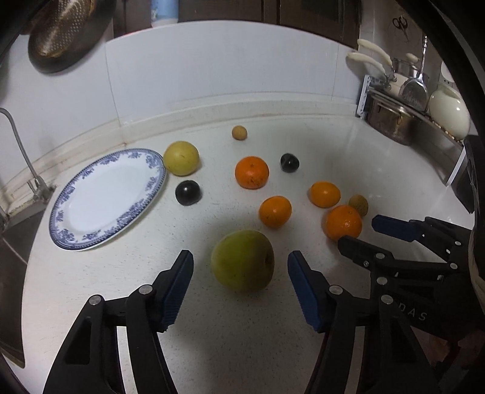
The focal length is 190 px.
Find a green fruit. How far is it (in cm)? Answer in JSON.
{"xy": [243, 257], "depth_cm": 11.8}
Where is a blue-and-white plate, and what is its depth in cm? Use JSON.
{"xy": [108, 195], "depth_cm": 22.2}
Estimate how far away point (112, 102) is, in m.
0.276
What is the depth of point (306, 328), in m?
0.118
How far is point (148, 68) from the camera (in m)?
0.262
